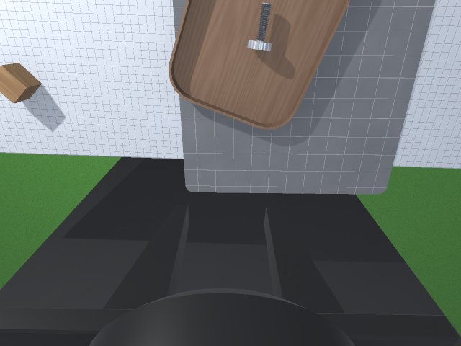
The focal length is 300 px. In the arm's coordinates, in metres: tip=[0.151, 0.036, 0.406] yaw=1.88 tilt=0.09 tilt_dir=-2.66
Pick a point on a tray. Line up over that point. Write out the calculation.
Tray: pixel (243, 72)
Going straight down, the gripper lands at: (233, 83)
Offset right in the image: about 0.014 m
Offset up in the image: about 0.014 m
Image right, in the arm's axes = (cos(yaw), sin(yaw)) = (cos(1.88), sin(1.88)) = (-0.304, 0.953)
Image up, in the arm's axes = (-sin(yaw), cos(yaw)) = (-0.953, -0.304)
Move = offset right * image right + offset up * image up = 0.014 * (-0.304, 0.953) + 0.014 * (-0.953, -0.304) = (-0.018, 0.009) m
Target = tip + move = (0.151, 0.036) + (-0.018, 0.009) = (0.133, 0.045) m
Length of the move = sqrt((-0.018)^2 + 0.009^2) = 0.02012 m
Lined up already (within 0.02 m)? 0.02012 >= 0.02, so no
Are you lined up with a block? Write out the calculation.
Block: pixel (17, 83)
Going straight down, the gripper lands at: (233, 83)
Offset right in the image: about -0.271 m
Offset up in the image: about -0.004 m
Image right, in the arm's axes = (cos(yaw), sin(yaw)) = (cos(1.88), sin(1.88)) = (-0.304, 0.953)
Image up, in the arm's axes = (-sin(yaw), cos(yaw)) = (-0.953, -0.304)
Move = offset right * image right + offset up * image up = -0.271 * (-0.304, 0.953) + (-0.004) * (-0.953, -0.304) = (0.086, -0.257) m
Target = tip + move = (0.151, 0.036) + (0.086, -0.257) = (0.237, -0.221) m
Length of the move = sqrt(0.086^2 + (-0.257)^2) = 0.271 m
Lined up (within 0.02 m)? 0.271 >= 0.02, so no
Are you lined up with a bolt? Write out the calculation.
Bolt: pixel (261, 30)
Going straight down, the gripper lands at: (233, 83)
Offset right in the image: about 0.032 m
Offset up in the image: about 0.064 m
Image right, in the arm's axes = (cos(yaw), sin(yaw)) = (cos(1.88), sin(1.88)) = (-0.304, 0.953)
Image up, in the arm's axes = (-sin(yaw), cos(yaw)) = (-0.953, -0.304)
Move = offset right * image right + offset up * image up = 0.032 * (-0.304, 0.953) + 0.064 * (-0.953, -0.304) = (-0.071, 0.011) m
Target = tip + move = (0.151, 0.036) + (-0.071, 0.011) = (0.080, 0.047) m
Length of the move = sqrt((-0.071)^2 + 0.011^2) = 0.072 m
Lined up (within 0.02 m)? 0.072 >= 0.02, so no
